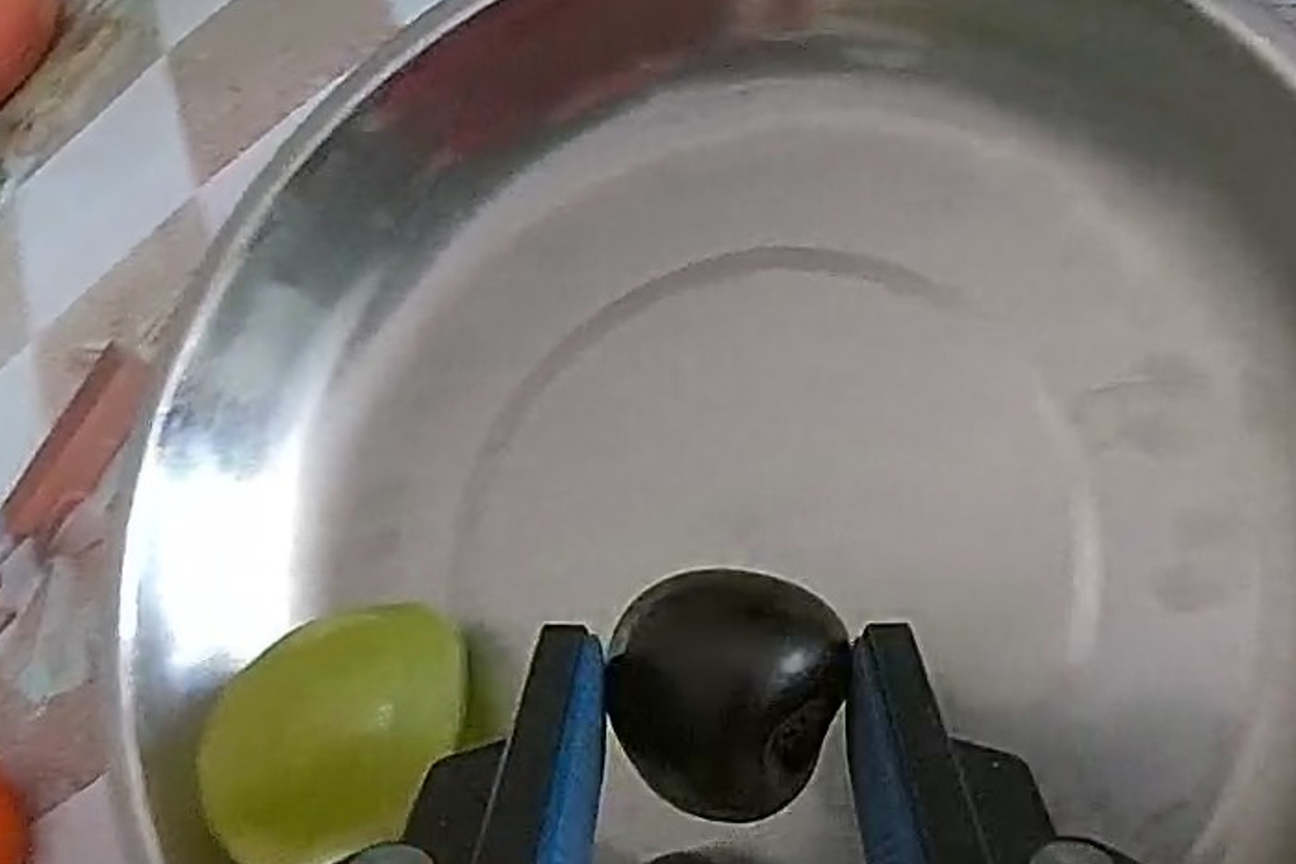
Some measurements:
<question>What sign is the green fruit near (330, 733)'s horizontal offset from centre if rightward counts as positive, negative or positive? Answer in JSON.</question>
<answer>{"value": "negative"}</answer>
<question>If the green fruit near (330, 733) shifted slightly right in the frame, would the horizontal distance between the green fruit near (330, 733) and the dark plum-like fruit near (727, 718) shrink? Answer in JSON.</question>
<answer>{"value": "yes"}</answer>
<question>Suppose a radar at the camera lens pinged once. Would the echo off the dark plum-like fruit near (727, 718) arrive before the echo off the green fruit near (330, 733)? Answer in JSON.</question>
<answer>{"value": "yes"}</answer>
